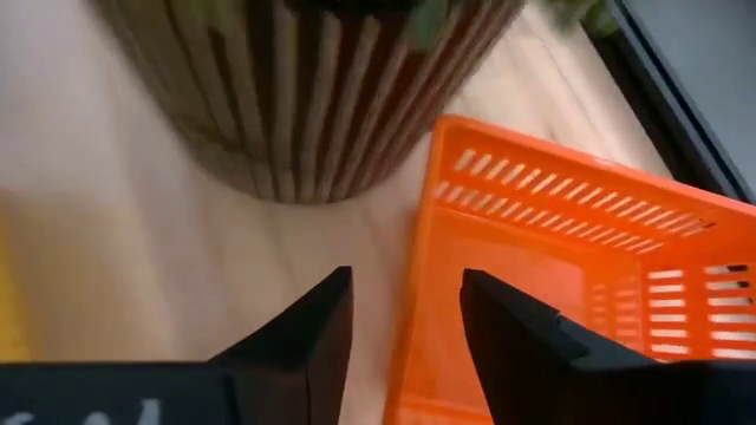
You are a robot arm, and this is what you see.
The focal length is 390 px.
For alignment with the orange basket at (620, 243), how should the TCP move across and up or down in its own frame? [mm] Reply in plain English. The gripper should go 109 mm right and 23 mm down.
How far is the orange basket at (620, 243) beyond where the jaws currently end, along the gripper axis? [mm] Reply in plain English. The orange basket at (620, 243): 74 mm.
